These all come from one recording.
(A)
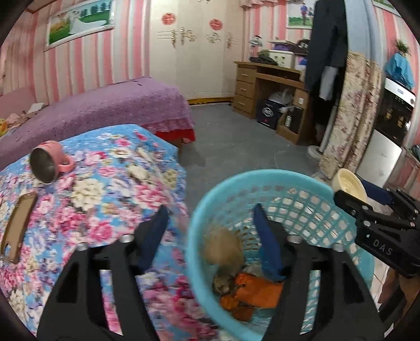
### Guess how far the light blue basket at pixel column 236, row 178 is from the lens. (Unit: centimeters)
22 cm

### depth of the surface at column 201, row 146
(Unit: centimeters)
133 cm

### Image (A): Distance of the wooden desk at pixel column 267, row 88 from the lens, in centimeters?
177 cm

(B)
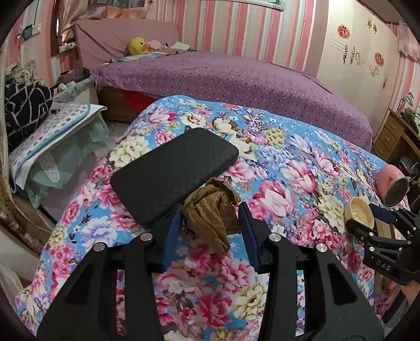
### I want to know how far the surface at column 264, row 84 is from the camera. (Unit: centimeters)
74 cm

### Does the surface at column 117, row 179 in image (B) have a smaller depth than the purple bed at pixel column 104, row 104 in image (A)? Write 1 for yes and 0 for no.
1

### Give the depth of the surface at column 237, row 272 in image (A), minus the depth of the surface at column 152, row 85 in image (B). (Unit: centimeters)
-56 cm

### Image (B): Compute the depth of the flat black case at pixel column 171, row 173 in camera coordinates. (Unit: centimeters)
17 cm

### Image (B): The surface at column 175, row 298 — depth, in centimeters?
9 cm

